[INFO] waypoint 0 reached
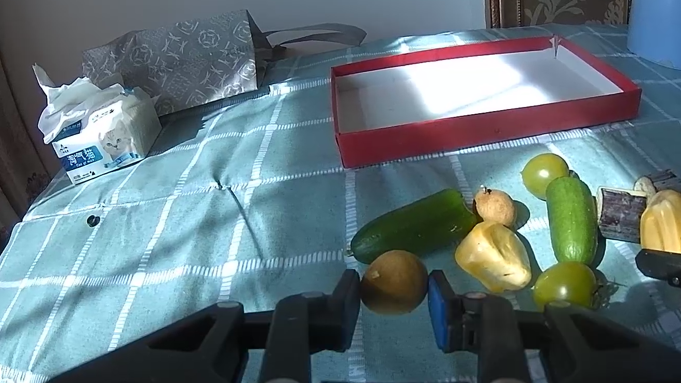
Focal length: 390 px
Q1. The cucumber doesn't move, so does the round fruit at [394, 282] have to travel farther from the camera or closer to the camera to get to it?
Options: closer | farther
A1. farther

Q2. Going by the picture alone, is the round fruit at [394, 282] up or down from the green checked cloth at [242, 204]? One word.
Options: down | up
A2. down

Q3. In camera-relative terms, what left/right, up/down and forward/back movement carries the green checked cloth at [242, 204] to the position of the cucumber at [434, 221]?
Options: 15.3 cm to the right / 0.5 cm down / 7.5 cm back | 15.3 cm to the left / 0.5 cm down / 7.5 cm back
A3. 15.3 cm to the right / 0.5 cm down / 7.5 cm back

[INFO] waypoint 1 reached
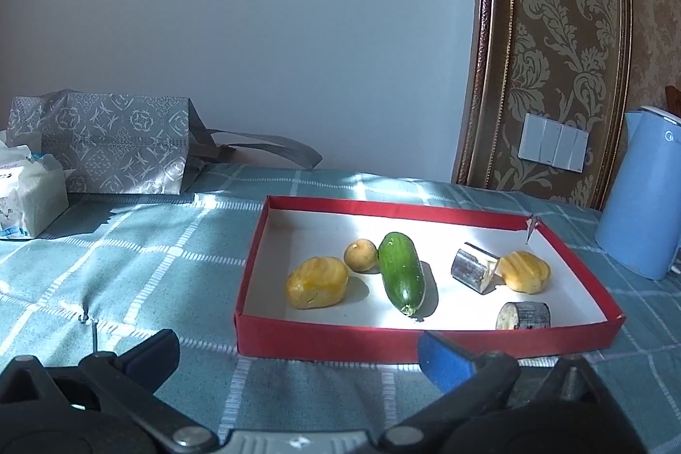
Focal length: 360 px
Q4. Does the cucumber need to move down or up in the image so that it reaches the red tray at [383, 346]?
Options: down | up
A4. down

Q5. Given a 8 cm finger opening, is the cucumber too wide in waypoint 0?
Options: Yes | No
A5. No

